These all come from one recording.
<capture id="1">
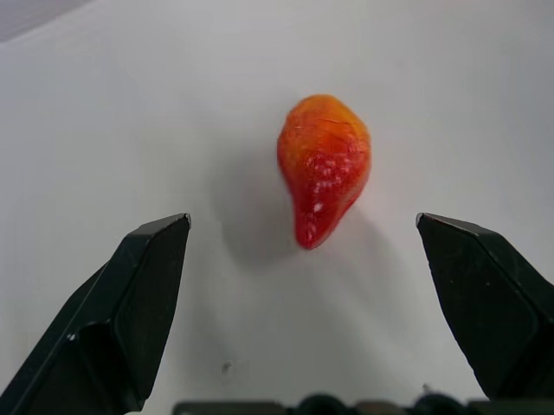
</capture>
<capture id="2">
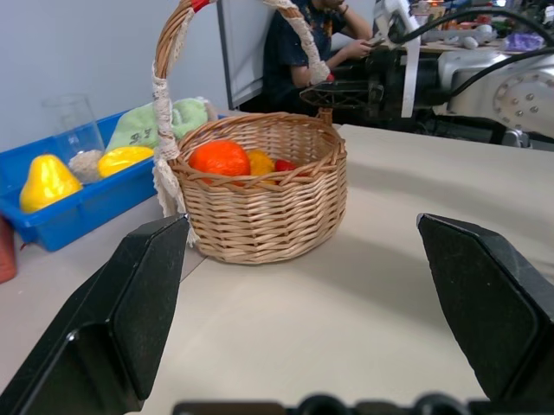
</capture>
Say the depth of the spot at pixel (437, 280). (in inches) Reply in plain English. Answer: The spot at pixel (437, 280) has a depth from the camera of 3.6 in.
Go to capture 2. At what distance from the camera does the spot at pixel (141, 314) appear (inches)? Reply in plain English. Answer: From the lens, the spot at pixel (141, 314) is about 2.7 in away.
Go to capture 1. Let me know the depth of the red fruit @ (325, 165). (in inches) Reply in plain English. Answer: The distance from the camera to the red fruit @ (325, 165) comes out to 5.7 in.
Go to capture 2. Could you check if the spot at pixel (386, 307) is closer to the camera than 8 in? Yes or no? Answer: no
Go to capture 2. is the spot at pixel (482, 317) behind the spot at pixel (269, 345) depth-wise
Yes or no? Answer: no
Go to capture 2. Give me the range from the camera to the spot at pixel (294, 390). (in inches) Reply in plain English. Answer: From the lens, the spot at pixel (294, 390) is about 10.0 in away.
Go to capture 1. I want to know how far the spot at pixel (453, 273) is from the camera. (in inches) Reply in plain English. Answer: The estimated depth of the spot at pixel (453, 273) from the camera is 3.3 in.
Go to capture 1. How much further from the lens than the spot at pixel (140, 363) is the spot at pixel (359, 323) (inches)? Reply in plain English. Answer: Behind the spot at pixel (140, 363), at a greater camera distance, sits the spot at pixel (359, 323), by 3.2 in.
